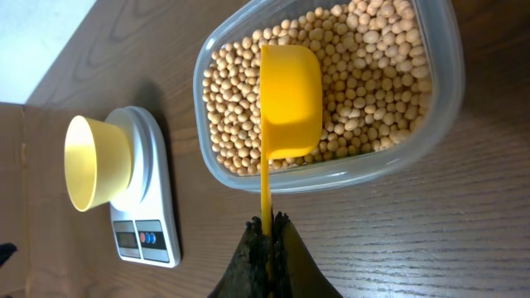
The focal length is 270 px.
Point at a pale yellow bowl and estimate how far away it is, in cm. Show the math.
Position in the image: (98, 157)
Endpoints: (98, 121), (98, 204)
Span in pixels = 204 - 121 = 83 px
True span ~ 10.0 cm
Depth = focal length * true span / span in pixels = 270 * 10.0 / 83 = 32.5 cm
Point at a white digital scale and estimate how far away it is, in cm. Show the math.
Position in the image: (144, 228)
Endpoints: (127, 107), (149, 264)
Span in pixels = sqrt((149 - 127)**2 + (264 - 107)**2) = 159 px
True span ~ 21.4 cm
Depth = focal length * true span / span in pixels = 270 * 21.4 / 159 = 36.3 cm
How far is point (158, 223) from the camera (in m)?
0.33
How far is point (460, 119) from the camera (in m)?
0.16
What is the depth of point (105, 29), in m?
0.49
